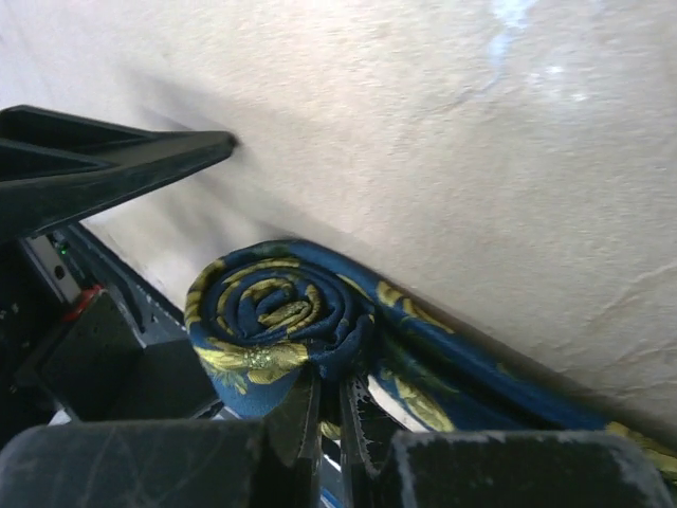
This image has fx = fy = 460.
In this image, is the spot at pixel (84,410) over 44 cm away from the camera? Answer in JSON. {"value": false}
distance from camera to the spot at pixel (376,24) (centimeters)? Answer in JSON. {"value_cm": 9.6}
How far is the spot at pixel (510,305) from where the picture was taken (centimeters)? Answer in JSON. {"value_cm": 11.2}
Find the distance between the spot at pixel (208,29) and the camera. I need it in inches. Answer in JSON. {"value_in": 5.4}
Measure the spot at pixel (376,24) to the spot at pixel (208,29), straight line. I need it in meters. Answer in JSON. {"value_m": 0.064}
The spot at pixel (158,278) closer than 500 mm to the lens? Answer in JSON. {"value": true}
